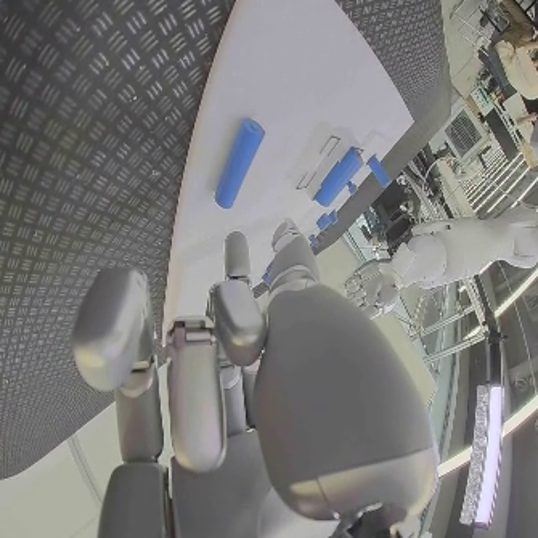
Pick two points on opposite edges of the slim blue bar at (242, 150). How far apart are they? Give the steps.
Actual size ≈ 4.9 cm
Endpoints: (218, 204), (255, 122)
Size in the image = √((255 − 218)² + (204 − 122)²) = 90 px
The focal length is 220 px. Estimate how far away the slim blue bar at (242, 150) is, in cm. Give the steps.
Distance from the camera = focal length × actual size / size in the image = 220 × 4.9 / 90 = 12.0 cm
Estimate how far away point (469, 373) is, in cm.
191.7
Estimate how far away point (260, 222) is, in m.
0.227
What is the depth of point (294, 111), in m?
0.127
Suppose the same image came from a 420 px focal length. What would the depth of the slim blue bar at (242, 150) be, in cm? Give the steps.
Distance from the camera = focal length × actual size / size in the image = 420 × 4.9 / 90 = 22.9 cm
